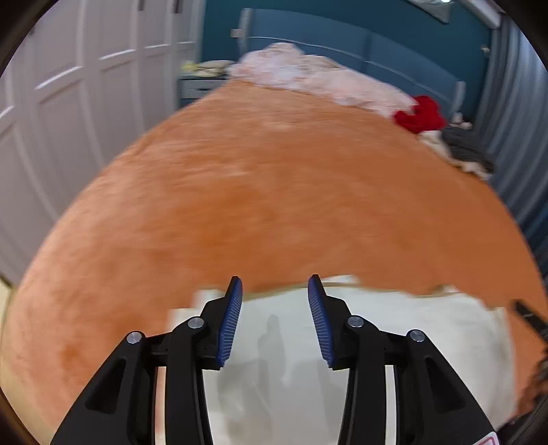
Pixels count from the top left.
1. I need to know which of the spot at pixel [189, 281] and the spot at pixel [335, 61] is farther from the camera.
the spot at pixel [335, 61]
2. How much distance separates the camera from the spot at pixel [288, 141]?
20.9 in
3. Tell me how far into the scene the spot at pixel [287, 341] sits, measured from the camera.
7.4 in
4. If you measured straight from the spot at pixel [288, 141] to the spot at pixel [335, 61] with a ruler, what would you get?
48.9 in
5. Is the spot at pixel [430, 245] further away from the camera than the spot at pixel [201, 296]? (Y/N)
Y
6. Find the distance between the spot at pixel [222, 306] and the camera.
3.6 in
